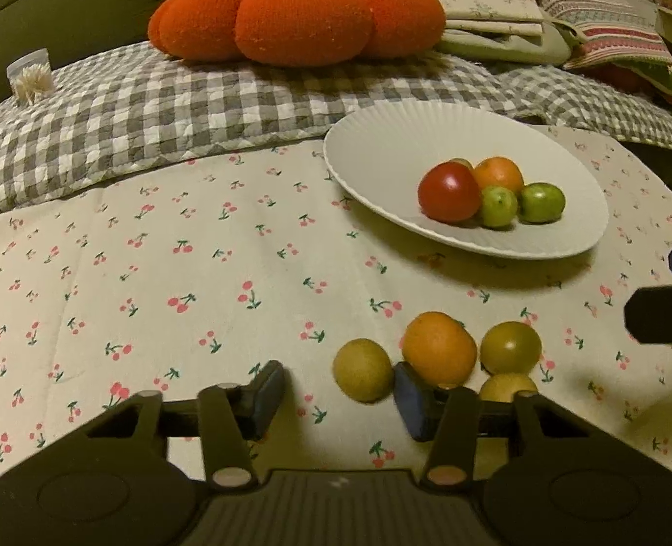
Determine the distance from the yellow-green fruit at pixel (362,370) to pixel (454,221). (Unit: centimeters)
About 11.2 cm

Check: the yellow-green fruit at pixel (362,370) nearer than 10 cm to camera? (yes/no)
No

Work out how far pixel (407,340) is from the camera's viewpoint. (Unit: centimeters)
About 15.7 cm

